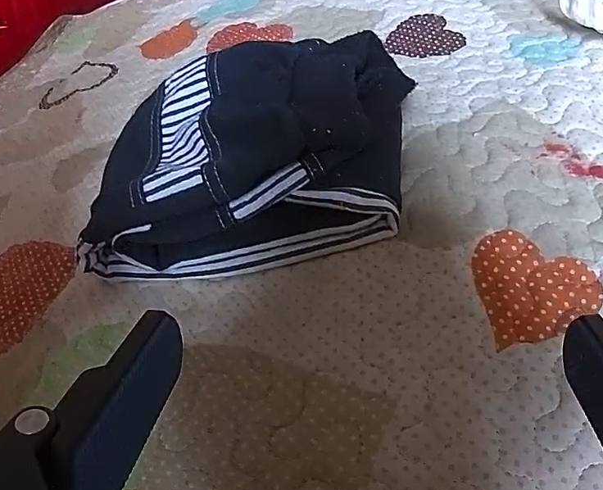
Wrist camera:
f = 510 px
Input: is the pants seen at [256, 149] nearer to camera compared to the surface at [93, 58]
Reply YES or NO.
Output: YES.
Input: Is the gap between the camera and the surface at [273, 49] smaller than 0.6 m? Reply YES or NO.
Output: YES.
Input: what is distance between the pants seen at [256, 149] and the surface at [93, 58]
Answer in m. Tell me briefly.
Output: 0.444 m or so.
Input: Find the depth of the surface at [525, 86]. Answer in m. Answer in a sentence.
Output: That's 0.283 m.
